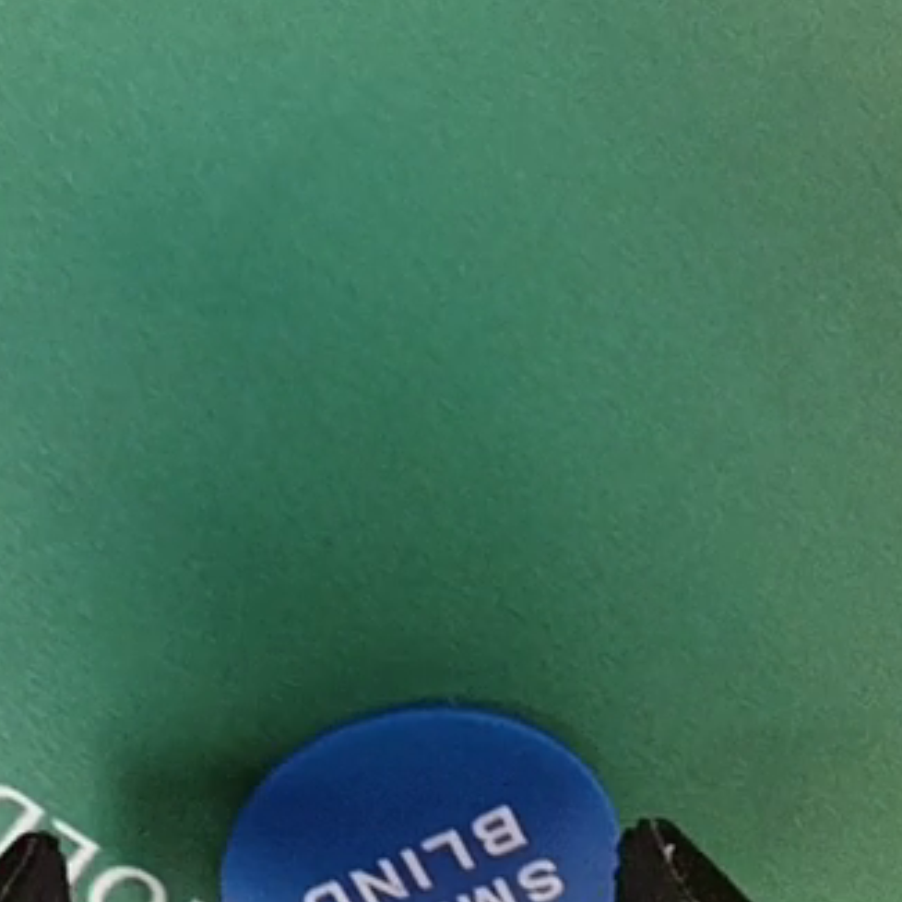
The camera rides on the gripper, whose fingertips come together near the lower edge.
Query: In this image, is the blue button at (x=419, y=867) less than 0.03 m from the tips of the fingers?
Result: yes
